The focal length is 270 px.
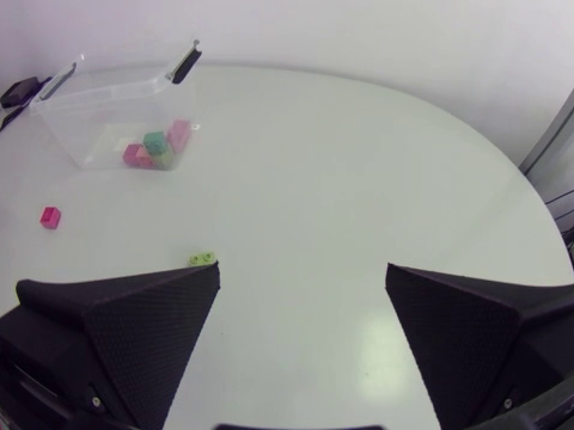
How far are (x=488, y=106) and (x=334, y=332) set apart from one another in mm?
745

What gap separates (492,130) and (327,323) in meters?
0.779

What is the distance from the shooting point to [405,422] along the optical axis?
0.227 m

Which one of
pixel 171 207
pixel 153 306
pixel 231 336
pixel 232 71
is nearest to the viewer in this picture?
pixel 153 306

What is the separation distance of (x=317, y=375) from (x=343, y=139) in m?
0.393

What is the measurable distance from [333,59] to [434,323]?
2.195ft

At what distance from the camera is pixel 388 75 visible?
1.950ft

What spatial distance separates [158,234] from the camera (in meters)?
0.357

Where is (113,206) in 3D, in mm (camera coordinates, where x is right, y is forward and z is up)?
(-285, 379, 11)

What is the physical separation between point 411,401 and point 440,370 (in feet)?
0.874

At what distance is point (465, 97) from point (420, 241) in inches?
20.25

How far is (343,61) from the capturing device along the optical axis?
0.587 meters

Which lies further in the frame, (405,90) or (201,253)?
(405,90)

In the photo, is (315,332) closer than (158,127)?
Yes

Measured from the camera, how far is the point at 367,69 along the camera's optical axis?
23.35 inches

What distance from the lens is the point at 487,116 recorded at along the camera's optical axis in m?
0.604

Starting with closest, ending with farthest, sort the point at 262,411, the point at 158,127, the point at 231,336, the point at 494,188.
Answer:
the point at 262,411, the point at 231,336, the point at 158,127, the point at 494,188

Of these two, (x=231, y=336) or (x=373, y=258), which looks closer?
(x=231, y=336)

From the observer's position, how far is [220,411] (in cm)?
23.8

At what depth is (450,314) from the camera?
0.065 meters

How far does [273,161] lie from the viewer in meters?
0.439

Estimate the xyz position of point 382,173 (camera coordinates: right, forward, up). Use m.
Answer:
(0.160, 0.436, 0.069)

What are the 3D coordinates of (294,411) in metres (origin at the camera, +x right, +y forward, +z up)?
(0.004, 0.242, -0.217)
